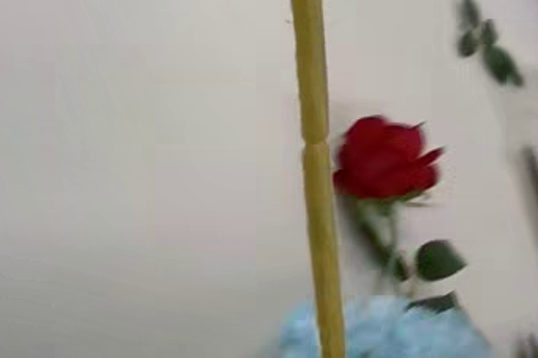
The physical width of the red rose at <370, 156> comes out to 8 centimeters.
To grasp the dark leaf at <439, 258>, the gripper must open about 4 centimeters.
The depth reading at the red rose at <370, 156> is 47 centimeters.
